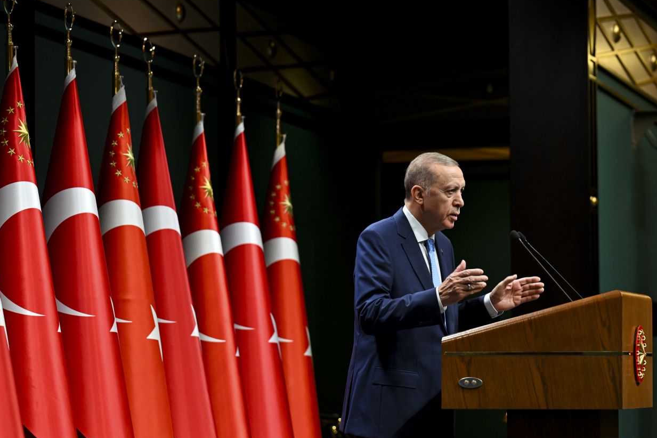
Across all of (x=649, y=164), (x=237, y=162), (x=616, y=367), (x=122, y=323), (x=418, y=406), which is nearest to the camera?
(x=616, y=367)

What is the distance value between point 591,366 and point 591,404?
0.32 ft

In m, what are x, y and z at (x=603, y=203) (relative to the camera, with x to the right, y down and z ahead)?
(1.19, -0.07, 7.82)

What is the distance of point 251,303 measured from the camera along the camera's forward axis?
7851 millimetres

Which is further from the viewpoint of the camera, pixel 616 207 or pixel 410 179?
pixel 616 207

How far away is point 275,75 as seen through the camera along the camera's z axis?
940cm

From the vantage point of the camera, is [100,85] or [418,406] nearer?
[418,406]

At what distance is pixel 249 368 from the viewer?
7746 millimetres

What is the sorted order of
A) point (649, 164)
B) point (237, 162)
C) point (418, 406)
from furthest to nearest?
point (649, 164) > point (237, 162) > point (418, 406)

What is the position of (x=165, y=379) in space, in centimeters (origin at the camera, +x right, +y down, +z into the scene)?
(-61, 60, 670)

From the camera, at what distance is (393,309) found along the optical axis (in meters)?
4.95

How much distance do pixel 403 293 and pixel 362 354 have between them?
221mm

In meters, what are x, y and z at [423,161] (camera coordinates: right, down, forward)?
(0.29, -0.17, 5.48)

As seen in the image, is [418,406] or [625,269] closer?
[418,406]

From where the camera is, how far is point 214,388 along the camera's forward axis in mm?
7285

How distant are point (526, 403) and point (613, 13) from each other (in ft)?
13.0

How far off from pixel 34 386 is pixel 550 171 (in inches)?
97.4

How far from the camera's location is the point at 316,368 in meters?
9.84

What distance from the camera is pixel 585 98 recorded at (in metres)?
7.10

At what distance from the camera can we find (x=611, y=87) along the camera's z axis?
26.6 ft

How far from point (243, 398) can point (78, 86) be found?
56.3 inches

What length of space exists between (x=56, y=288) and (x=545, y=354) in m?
2.16

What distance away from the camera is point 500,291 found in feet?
17.0
